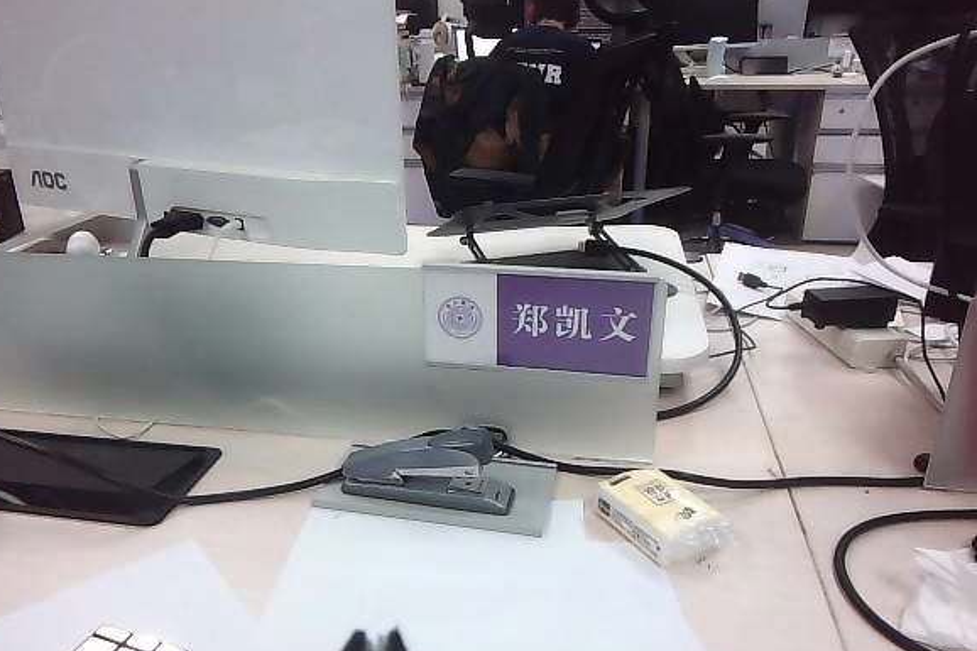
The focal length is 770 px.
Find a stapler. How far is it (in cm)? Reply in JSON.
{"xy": [433, 470], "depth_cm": 58.5}
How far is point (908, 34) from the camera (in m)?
1.742
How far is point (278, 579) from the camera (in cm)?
52.5
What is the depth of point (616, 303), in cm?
58.4
